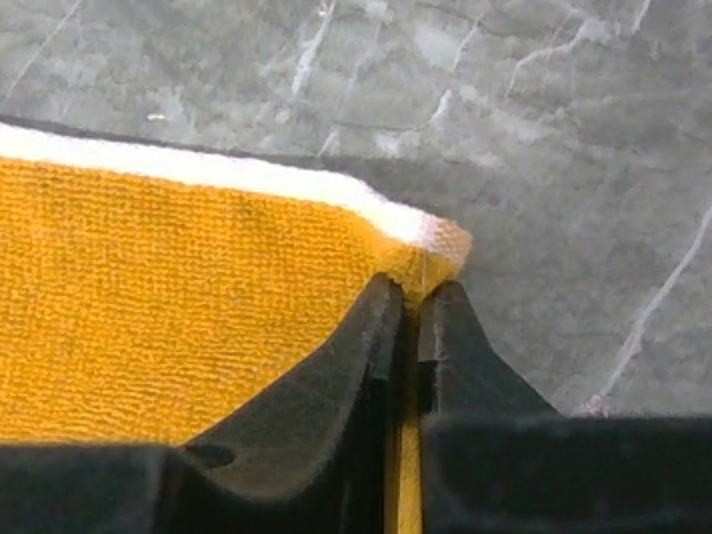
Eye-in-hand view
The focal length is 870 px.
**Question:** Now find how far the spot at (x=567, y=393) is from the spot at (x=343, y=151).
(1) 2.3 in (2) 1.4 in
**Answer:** 1

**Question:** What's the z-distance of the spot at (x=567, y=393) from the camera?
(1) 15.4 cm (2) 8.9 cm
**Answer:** 1

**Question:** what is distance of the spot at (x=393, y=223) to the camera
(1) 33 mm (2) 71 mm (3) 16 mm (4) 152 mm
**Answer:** 4

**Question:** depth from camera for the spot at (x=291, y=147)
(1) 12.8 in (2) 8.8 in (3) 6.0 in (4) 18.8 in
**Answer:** 3

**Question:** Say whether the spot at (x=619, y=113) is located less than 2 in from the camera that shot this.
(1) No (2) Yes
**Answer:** 1

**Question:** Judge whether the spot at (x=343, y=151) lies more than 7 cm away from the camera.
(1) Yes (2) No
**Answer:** 1

